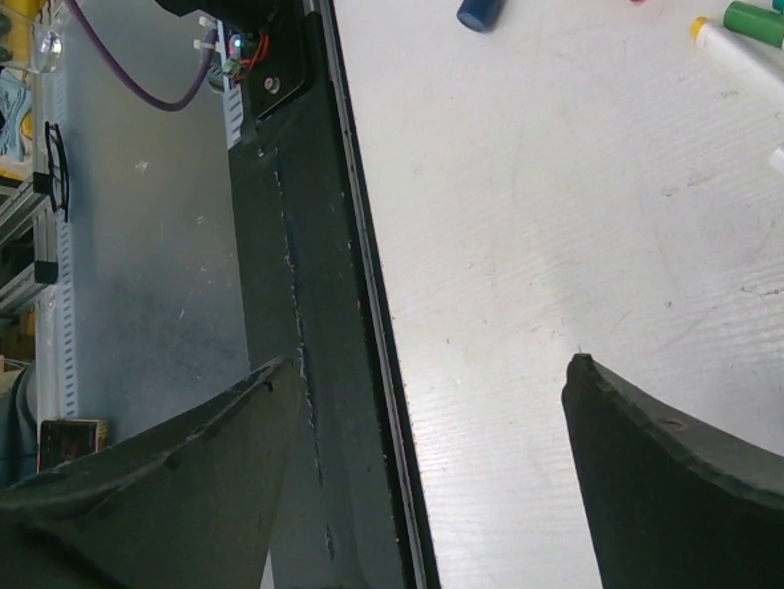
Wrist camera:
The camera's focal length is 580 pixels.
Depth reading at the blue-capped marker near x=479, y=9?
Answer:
0.341 metres
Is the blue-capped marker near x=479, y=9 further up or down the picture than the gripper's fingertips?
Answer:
up
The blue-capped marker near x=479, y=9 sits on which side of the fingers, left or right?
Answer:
right
